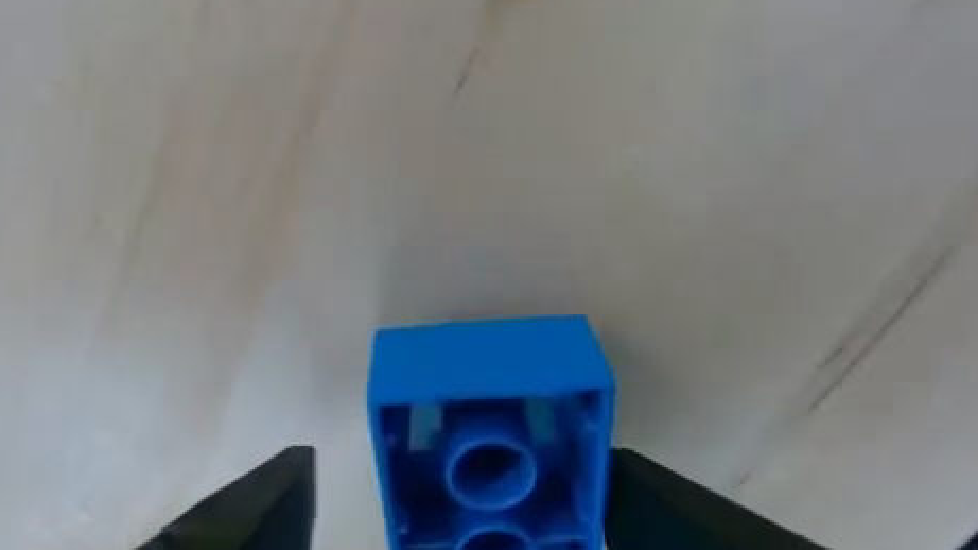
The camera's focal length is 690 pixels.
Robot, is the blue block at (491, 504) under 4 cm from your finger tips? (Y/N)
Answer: Y.
